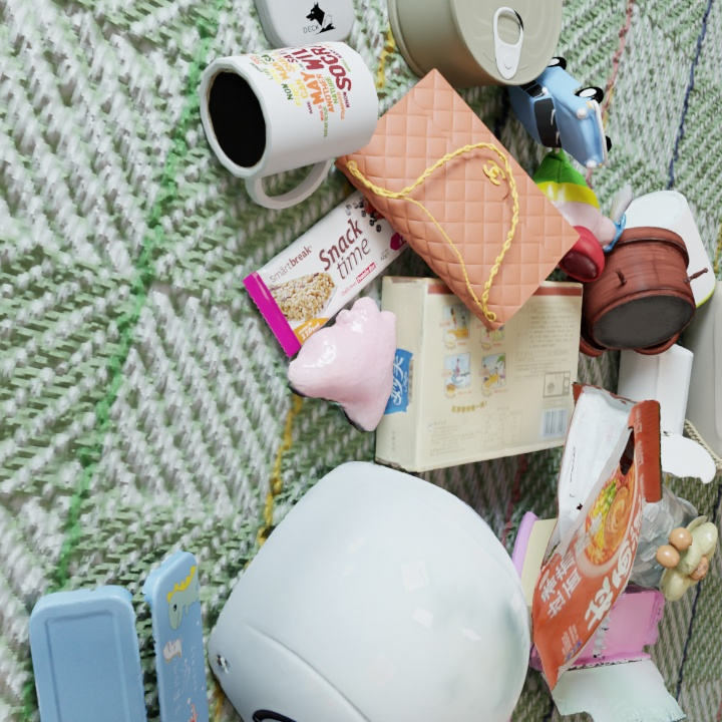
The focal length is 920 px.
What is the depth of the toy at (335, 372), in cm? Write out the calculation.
Edges: (369, 297), (309, 397)
Physical size ≈ 8.7 cm
Apparent size = √((369 − 309)² + (397 − 297)²) = 117 px
Depth = focal length × physical size ÷ apparent size = 920 × 8.7 ÷ 117 = 68.4 cm
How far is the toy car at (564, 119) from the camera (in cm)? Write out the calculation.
Edges: (510, 85), (604, 161)
Physical size ≈ 10.2 cm
Apparent size = √((604 − 510)² + (161 − 85)²) = 121 px
Depth = focal length × physical size ÷ apparent size = 920 × 10.2 ÷ 121 = 77.6 cm
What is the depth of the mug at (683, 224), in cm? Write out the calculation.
Edges: (633, 198), (715, 286)
Physical size ≈ 12.6 cm
Apparent size = √((715 − 633)² + (286 − 198)²) = 120 px
Depth = focal length × physical size ÷ apparent size = 920 × 12.6 ÷ 120 = 96.6 cm
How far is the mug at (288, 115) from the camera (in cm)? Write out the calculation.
Edges: (200, 115), (378, 115)
Physical size ≈ 11.9 cm
Apparent size = 378 − 200 = 178 px
Depth = focal length × physical size ÷ apparent size = 920 × 11.9 ÷ 178 = 61.5 cm
